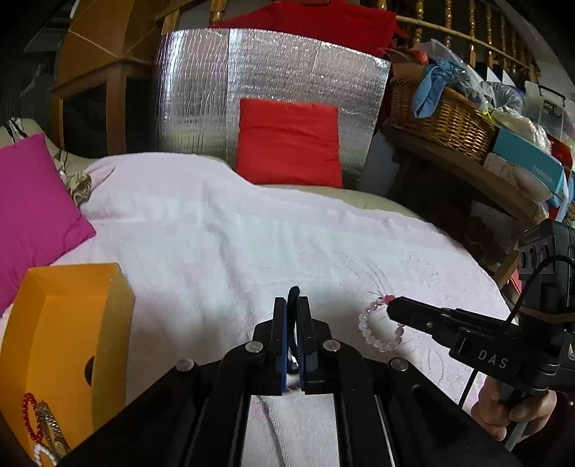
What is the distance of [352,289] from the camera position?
1.037 feet

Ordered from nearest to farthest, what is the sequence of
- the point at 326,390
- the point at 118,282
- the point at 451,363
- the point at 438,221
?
the point at 326,390, the point at 118,282, the point at 451,363, the point at 438,221

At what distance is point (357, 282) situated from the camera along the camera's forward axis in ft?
1.084

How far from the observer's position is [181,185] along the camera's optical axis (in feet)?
1.529

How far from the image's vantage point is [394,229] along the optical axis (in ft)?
1.610

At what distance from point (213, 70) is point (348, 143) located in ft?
2.233

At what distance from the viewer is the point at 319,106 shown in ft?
2.569

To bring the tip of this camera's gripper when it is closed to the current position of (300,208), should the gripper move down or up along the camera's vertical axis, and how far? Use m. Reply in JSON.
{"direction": "up", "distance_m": 0.124}

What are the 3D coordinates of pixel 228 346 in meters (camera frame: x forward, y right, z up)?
(0.220, -0.065, -0.110)

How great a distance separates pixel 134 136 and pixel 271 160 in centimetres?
58.8

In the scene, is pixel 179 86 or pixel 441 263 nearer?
pixel 441 263

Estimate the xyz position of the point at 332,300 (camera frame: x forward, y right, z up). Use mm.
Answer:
(294, 62, -75)

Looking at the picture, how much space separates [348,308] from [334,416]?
14.8 cm

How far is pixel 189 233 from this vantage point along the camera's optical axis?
385 millimetres

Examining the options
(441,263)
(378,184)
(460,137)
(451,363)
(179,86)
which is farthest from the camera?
(378,184)

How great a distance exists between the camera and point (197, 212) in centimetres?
44.0

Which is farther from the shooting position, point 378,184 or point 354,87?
point 378,184

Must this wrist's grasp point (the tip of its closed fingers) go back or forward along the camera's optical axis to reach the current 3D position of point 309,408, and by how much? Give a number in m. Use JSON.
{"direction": "forward", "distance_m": 0.045}

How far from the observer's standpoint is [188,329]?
22.8 cm

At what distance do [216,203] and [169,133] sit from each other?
0.634m

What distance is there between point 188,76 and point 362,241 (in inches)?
35.68

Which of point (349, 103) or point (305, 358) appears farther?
point (349, 103)

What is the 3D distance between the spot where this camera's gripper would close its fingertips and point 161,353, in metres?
0.173

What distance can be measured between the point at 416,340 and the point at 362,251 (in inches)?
7.81

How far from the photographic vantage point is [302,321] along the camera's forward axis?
0.096 meters

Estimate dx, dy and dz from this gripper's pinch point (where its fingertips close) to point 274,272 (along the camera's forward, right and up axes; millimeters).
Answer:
(196, -19, -4)

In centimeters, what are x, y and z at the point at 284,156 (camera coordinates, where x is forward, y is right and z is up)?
(72.8, -1.0, 31.4)
